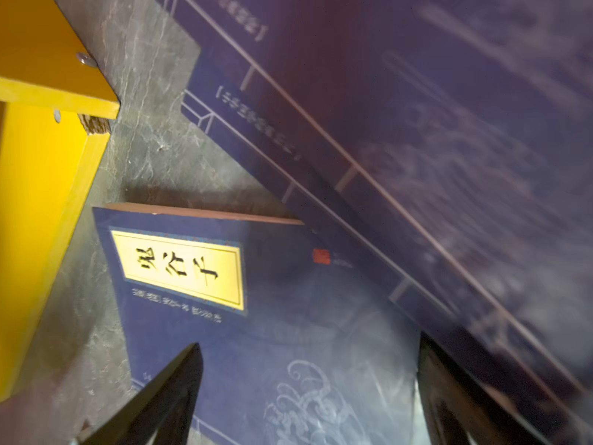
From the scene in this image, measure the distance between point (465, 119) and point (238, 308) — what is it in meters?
0.115

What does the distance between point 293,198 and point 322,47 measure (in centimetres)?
4.7

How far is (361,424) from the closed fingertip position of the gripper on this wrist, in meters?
0.039

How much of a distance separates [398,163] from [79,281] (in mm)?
283

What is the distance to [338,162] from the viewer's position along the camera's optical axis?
7.7cm

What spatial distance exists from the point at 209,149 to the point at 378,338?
0.373 feet

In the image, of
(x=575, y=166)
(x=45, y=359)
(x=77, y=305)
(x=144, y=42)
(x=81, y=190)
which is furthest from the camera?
(x=45, y=359)

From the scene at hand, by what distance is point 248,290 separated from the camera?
11.9cm

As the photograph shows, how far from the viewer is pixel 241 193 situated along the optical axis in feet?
0.406

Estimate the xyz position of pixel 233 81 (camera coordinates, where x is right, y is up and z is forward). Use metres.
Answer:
(-0.023, 0.049, 0.092)

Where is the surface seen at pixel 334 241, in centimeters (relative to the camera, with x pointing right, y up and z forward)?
(1.4, -0.6, 9.1)

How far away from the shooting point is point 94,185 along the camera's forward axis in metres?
0.192

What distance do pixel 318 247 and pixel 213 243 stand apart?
55 mm

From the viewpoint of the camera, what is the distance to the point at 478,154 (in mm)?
59

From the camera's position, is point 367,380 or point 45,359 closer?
point 367,380

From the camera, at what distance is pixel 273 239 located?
0.107 metres

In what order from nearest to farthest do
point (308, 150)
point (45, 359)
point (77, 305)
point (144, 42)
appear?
point (308, 150), point (144, 42), point (77, 305), point (45, 359)

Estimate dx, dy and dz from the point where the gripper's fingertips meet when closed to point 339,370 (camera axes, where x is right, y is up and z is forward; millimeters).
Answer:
(15, -9, 9)

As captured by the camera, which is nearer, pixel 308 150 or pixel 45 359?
pixel 308 150

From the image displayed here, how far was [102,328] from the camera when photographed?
22.4cm

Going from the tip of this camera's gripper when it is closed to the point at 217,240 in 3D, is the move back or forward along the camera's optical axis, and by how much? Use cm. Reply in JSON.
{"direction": "forward", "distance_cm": 2.6}

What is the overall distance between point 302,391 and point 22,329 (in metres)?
0.388

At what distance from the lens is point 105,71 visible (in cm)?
16.1

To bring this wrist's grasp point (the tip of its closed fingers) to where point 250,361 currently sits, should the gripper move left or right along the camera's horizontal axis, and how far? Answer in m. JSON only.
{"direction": "left", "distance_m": 0.026}

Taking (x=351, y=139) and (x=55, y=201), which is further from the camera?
(x=55, y=201)

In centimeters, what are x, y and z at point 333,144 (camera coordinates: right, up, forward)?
(1.1, 2.3, 7.7)

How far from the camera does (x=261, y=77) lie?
8.5cm
